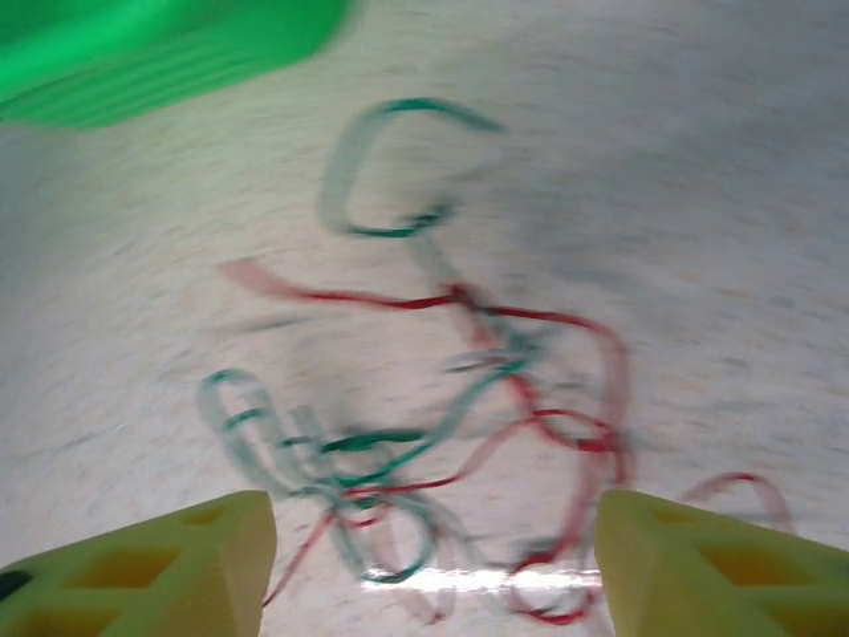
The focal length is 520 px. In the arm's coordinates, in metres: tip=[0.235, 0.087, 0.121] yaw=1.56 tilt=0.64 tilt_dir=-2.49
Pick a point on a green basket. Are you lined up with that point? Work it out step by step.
Green basket: pixel (84, 63)
Where the gripper would land, going straight down: (555, 424)
Offset right in the image ≈ -0.124 m
Offset up in the image ≈ 0.120 m
Image right, in the arm's axes = (cos(yaw), sin(yaw)) = (cos(1.56), sin(1.56)) = (0.011, 1.000)
Image up, in the arm's axes = (-sin(yaw), cos(yaw)) = (-1.000, 0.011)
Move = offset right × image right + offset up × image up = -0.124 × (0.011, 1.000) + 0.120 × (-1.000, 0.011) = (-0.121, -0.123) m
New position = tip + move = (0.235, 0.087) + (-0.121, -0.123) = (0.114, -0.036) m
Length of the move = √((-0.121)² + (-0.123)²) = 0.173 m
Lined up (within 0.02 m)? 0.173 ≥ 0.02, so no
